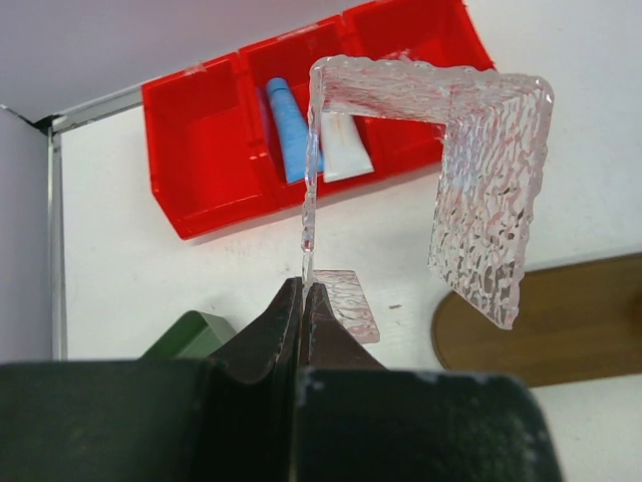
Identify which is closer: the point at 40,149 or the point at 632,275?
the point at 632,275

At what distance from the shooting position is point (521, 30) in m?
0.46

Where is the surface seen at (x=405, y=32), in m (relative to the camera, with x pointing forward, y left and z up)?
(0.455, -0.101, 0.247)

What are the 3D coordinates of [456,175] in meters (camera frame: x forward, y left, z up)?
(0.200, -0.070, 0.036)

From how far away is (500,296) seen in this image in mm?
156

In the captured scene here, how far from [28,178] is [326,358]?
65.0cm

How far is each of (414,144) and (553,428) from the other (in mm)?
294

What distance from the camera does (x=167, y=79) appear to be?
1.464 ft

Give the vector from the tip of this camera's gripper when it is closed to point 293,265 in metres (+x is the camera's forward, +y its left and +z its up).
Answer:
(0.292, 0.023, -0.005)

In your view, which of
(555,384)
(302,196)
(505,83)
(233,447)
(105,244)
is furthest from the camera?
(105,244)

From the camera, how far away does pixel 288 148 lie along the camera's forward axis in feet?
1.41

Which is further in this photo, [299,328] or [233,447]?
[299,328]

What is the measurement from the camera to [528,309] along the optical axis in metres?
0.35

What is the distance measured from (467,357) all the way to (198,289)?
298mm

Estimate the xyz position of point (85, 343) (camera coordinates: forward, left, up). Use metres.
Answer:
(0.469, 0.280, -0.118)

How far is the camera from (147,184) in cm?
51.1

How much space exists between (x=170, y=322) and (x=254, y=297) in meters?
0.10

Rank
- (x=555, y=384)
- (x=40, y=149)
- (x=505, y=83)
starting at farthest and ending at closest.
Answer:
(x=40, y=149), (x=555, y=384), (x=505, y=83)

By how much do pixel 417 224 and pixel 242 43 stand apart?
13.88 inches

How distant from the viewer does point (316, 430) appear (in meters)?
0.03

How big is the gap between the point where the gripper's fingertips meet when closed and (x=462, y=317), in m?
0.26

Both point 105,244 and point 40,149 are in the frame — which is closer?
point 105,244

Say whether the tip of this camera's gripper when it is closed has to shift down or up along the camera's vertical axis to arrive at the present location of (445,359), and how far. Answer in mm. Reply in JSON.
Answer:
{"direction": "down", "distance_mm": 87}

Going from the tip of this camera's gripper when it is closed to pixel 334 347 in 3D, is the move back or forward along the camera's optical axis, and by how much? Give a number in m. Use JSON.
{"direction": "back", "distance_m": 0.065}

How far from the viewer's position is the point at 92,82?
55.4 cm

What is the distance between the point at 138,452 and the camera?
0.096ft

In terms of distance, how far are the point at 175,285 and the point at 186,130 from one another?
7.89 inches
